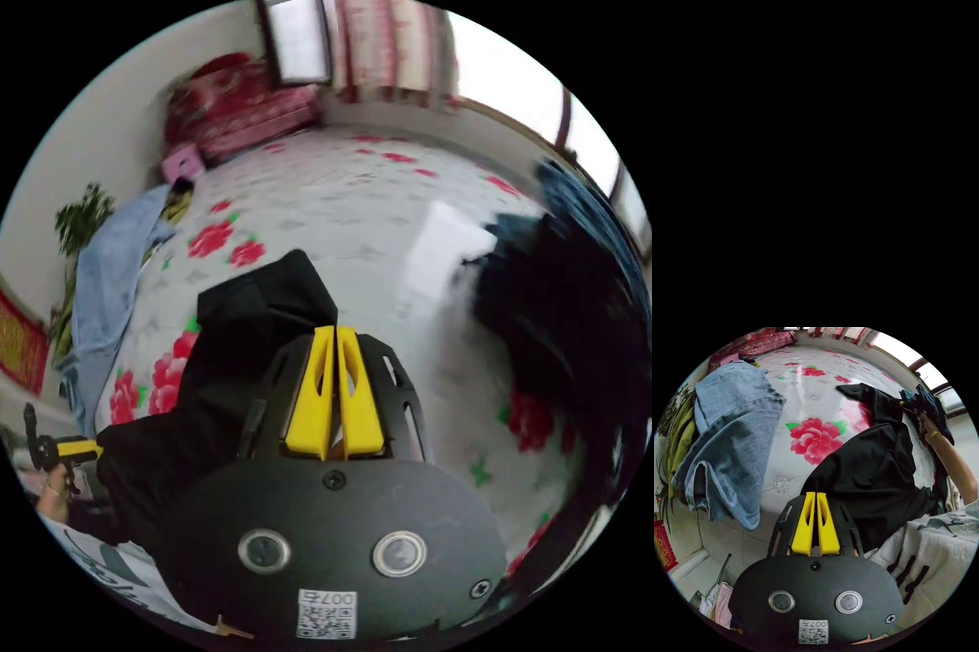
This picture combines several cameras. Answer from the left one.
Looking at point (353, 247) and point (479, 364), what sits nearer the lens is point (479, 364).
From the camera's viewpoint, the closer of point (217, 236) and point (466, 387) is point (466, 387).
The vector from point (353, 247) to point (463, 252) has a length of 9.5 in.
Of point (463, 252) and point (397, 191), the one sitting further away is point (397, 191).
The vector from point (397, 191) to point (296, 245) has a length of 14.2 in.
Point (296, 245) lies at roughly 14.0 in from the camera.
